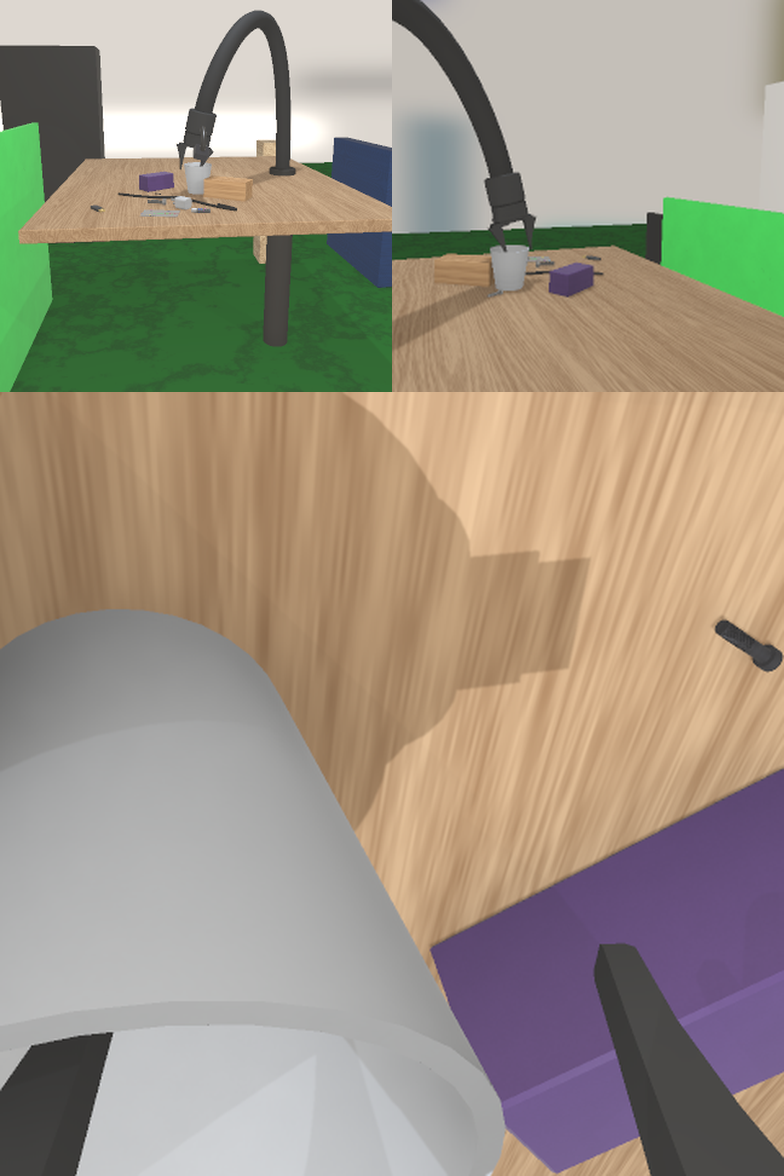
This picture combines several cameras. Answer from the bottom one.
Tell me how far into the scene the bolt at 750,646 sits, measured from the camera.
approx. 15.2 cm

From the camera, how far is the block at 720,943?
approx. 16.5 cm

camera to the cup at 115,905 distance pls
approx. 6.6 cm

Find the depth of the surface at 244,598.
approx. 12.5 cm

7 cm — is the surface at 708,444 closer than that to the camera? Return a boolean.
false

